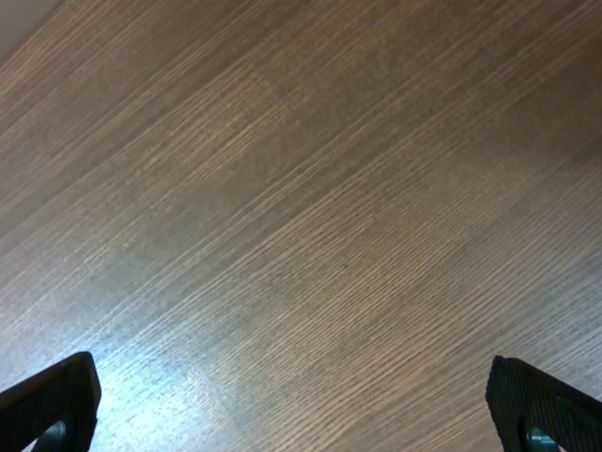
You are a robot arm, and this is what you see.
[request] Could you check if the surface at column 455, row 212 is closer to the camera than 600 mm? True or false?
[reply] true
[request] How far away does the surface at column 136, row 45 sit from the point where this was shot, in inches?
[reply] 12.2 in
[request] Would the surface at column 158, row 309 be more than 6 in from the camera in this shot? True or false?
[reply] true
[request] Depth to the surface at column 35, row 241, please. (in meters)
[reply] 0.320 m
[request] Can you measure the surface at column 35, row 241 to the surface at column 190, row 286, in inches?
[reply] 5.3 in
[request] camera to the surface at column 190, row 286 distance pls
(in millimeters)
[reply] 300 mm
